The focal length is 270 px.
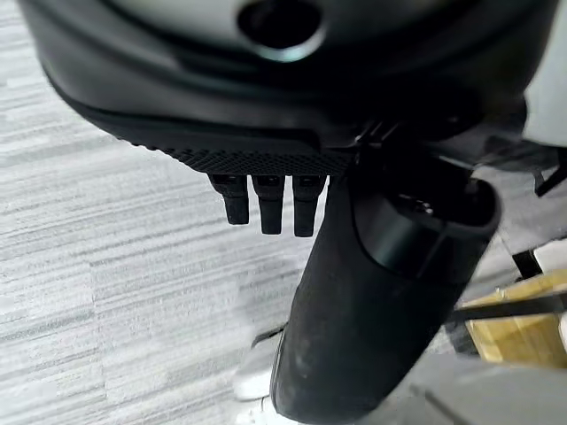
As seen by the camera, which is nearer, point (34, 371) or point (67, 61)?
point (67, 61)

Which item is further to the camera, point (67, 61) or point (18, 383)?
point (18, 383)

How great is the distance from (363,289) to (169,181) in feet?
2.240

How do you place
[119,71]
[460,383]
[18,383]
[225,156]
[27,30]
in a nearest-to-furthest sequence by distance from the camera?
[119,71], [225,156], [460,383], [18,383], [27,30]

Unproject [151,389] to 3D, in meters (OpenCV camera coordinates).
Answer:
(-0.277, 0.322, 0.520)

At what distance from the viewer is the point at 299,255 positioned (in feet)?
2.058

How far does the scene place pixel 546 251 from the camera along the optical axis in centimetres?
60.6

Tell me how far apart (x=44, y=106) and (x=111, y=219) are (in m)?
0.365

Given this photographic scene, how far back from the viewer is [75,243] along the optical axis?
587 mm

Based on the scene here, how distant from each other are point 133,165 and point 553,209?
1067mm

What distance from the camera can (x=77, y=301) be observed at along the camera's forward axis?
1.810ft

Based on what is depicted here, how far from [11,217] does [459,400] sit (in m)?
0.843

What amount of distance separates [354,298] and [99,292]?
665 mm

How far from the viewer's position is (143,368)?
1.736 feet

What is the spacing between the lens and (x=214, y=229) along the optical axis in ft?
2.059

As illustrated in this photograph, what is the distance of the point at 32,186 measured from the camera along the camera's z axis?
61.4cm

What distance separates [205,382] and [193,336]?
0.295 ft

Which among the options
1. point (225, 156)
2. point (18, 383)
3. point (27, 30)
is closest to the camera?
point (225, 156)

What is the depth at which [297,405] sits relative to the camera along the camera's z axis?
0.333ft

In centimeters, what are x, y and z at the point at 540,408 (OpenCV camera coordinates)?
(8.2, 6.2, 8.8)

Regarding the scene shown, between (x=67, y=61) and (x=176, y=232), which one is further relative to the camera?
(x=176, y=232)

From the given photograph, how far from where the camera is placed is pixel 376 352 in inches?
2.71

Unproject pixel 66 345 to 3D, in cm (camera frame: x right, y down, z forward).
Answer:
(-44.8, 24.2, 52.5)
